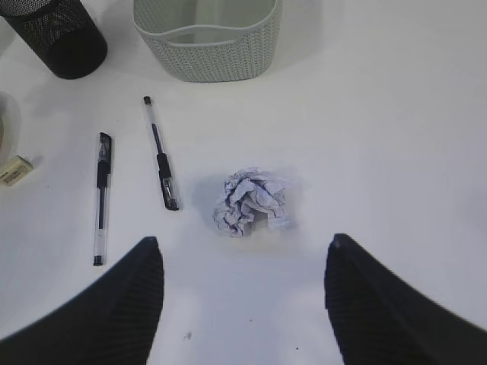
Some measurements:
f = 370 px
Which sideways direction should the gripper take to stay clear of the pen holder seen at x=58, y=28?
Right.
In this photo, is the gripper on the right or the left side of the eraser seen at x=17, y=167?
Right.
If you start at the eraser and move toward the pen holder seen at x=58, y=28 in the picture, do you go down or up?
Up.
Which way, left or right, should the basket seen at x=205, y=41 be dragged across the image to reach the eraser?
Left.
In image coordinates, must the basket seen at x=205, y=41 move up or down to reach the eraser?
Down.
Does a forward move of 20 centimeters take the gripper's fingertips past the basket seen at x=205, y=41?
No.
